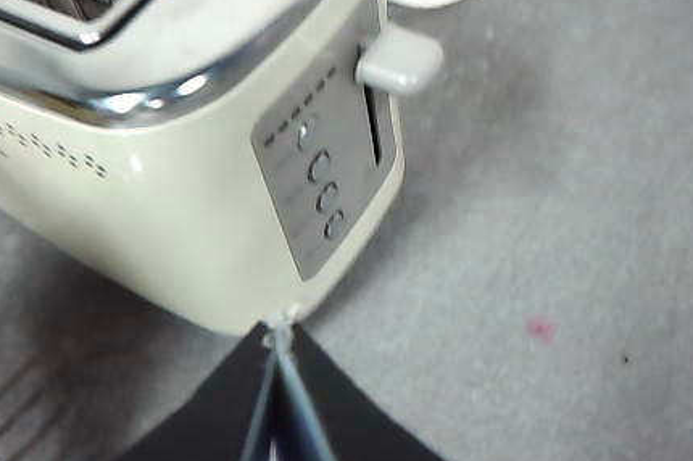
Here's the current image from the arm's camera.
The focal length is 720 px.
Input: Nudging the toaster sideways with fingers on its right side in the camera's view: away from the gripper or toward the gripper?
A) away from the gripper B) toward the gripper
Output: A
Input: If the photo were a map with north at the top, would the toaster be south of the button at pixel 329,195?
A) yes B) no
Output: B
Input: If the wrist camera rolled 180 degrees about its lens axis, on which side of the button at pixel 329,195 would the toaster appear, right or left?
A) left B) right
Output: B
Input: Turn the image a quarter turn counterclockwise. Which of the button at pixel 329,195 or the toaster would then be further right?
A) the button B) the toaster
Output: A
